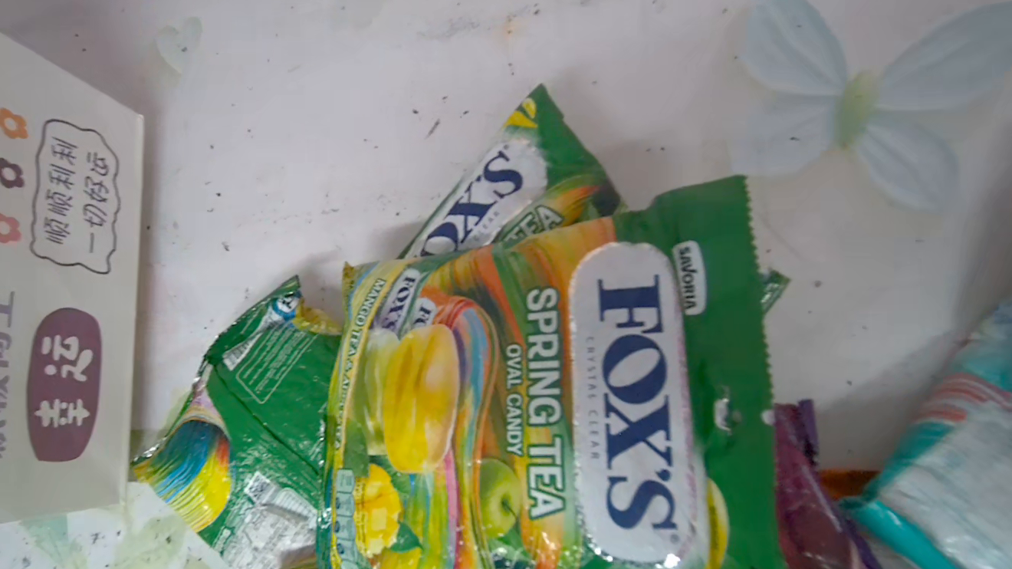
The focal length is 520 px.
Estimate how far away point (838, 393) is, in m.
0.210
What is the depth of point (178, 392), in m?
0.294
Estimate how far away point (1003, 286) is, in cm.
19.8
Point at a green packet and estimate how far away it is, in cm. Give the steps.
Position in the image: (552, 439)
Edges: (327, 444), (771, 421)
Size in the image = √((771 − 327)² + (444 − 421)²) = 445 px
True size ≈ 15.6 cm
Depth = focal length × true size ÷ size in the image = 520 × 15.6 ÷ 445 = 18.2 cm
